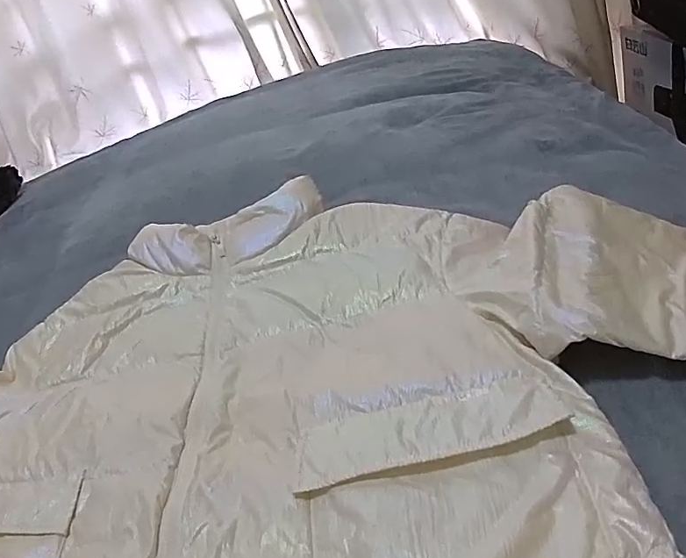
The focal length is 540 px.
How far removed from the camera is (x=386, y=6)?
1251mm

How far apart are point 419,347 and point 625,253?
0.589 ft

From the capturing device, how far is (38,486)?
1.158ft

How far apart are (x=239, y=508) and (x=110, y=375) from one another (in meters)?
0.22

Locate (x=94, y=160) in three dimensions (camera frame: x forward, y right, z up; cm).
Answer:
(124.4, -60.8, 32.7)

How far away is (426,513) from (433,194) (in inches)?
16.85

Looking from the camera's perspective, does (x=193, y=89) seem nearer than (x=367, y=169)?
No

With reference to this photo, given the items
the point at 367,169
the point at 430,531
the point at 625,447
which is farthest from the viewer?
the point at 367,169

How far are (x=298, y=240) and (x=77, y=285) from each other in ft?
1.17

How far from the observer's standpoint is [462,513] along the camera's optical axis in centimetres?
25.6

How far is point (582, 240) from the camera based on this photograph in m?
0.39

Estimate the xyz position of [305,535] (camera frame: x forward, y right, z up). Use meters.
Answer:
(0.272, -0.020, -0.140)

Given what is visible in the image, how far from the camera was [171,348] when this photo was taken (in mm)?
464

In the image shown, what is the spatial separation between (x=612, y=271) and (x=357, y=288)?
215 millimetres

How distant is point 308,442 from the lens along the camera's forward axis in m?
0.33

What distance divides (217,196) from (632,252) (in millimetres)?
574

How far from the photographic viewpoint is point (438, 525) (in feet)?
0.83

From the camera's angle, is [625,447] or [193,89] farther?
[193,89]

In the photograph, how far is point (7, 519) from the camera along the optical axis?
327 mm

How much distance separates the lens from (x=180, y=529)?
0.962 feet

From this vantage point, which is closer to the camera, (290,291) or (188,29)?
(290,291)

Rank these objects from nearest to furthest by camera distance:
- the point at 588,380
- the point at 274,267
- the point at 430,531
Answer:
the point at 430,531
the point at 588,380
the point at 274,267

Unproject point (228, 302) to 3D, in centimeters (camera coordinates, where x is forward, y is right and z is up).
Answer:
(50.3, -10.7, -2.0)
